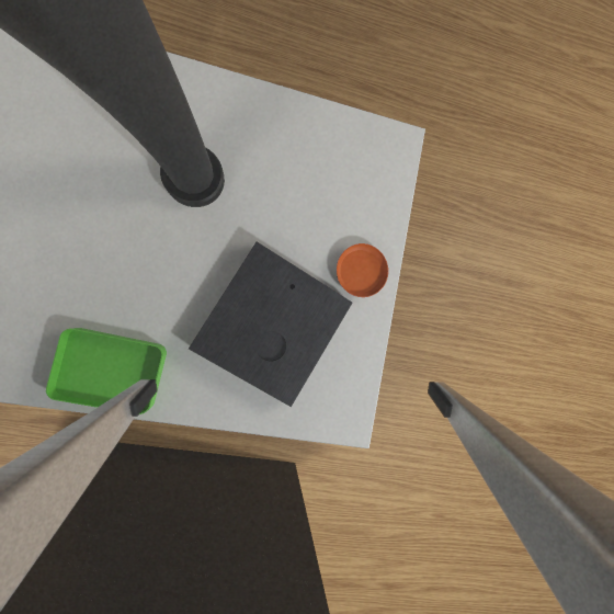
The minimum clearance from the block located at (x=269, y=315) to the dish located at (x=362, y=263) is 0.4 inches.
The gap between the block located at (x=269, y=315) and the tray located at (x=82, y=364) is 1.4 inches.
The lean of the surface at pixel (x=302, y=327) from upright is 90 degrees.
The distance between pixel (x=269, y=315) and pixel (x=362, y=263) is 7.0 inches.
